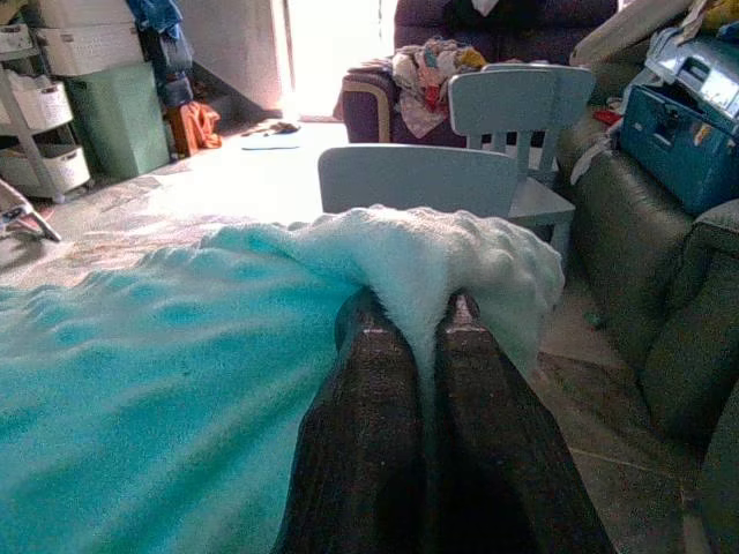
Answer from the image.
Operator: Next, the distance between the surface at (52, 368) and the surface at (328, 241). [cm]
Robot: It comes to 6.6 cm.
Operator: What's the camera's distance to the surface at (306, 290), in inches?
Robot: 4.5 in, roughly.
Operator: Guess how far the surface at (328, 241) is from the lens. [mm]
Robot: It's about 111 mm away.
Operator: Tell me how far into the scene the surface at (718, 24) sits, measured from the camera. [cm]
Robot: 103.0 cm, roughly.
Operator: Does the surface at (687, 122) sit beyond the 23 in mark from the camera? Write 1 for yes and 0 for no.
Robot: 1
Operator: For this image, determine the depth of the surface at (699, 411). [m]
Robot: The surface at (699, 411) sits about 0.863 m away.
